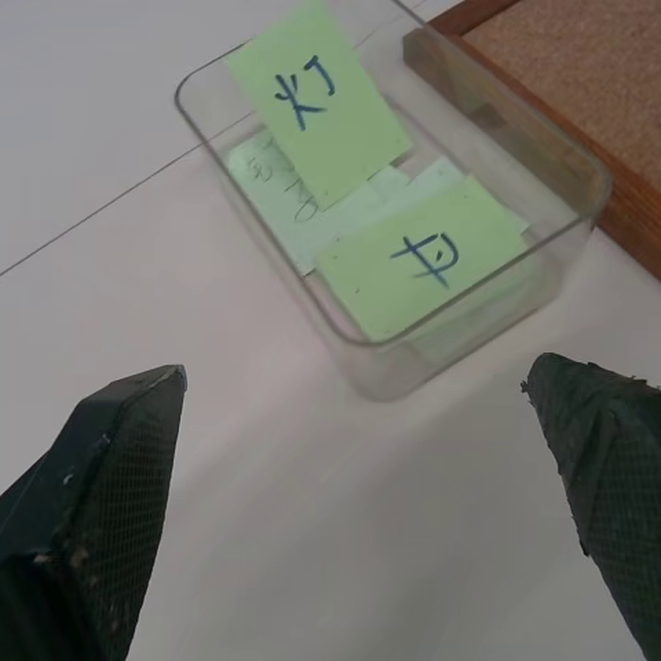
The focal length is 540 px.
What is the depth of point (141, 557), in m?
0.077
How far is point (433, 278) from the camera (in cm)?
21.0
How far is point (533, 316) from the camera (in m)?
0.206
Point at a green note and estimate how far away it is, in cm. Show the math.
Pixel: (318, 103)
Endpoints: (271, 135), (365, 74)
Apparent size = sqrt((365 - 271)^2 + (135 - 74)^2) = 112 px
Physical size: about 5.2 cm
Distance from the camera = focal length * physical size / apparent size = 540 * 5.2 / 112 = 25.1 cm
